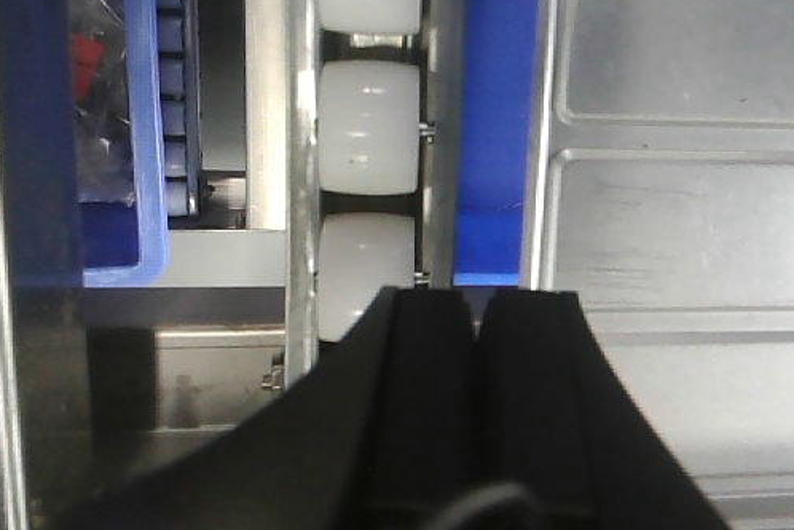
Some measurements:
> Using depth, how far is the rollers at pixel (367, 131) from the tray at pixel (769, 229)? A rough figure will do.
Somewhere around 9 cm.
> I'd like to know the width of the rollers at pixel (367, 131). A rough figure will do.
Close to 2 cm.
> depth of the tray at pixel (769, 229)
A rough figure will do.
Around 18 cm.
